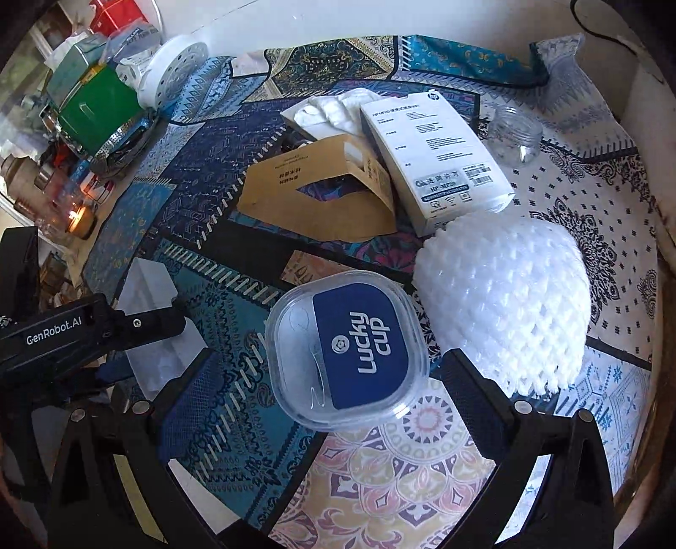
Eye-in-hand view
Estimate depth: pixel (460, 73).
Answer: About 9 in
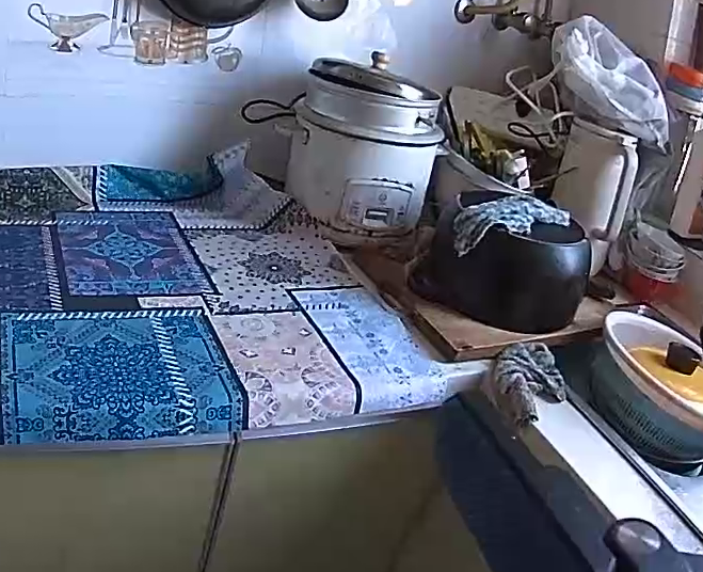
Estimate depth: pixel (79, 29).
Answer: About 38 in
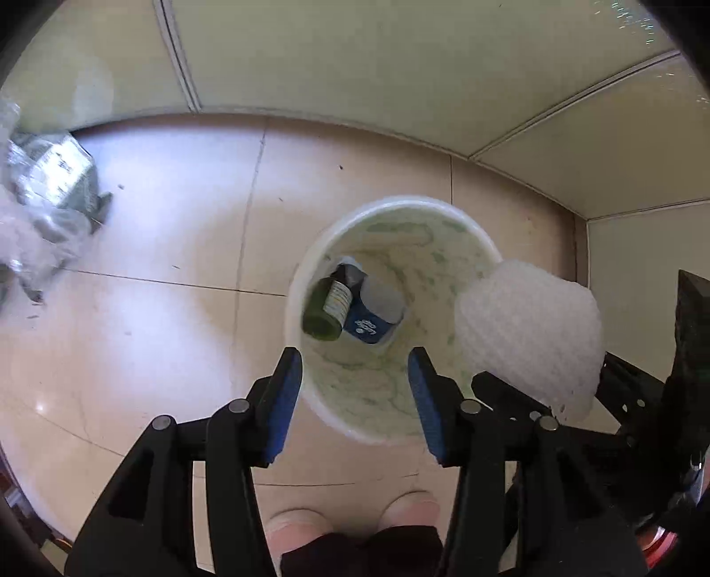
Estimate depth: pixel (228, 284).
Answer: About 11 in
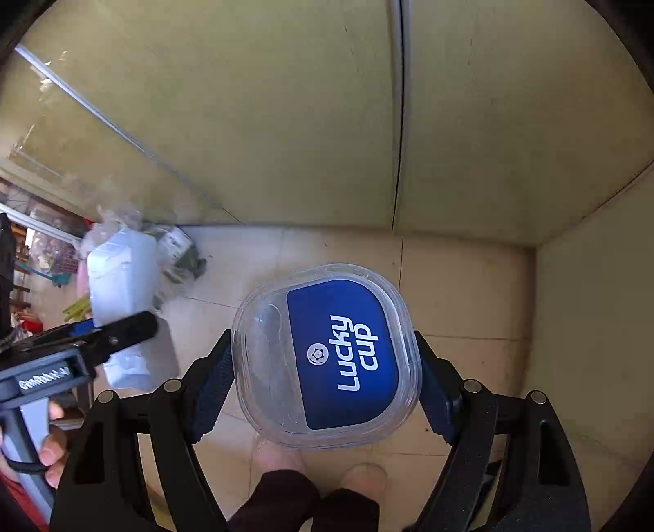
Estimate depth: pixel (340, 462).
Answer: About 15 in
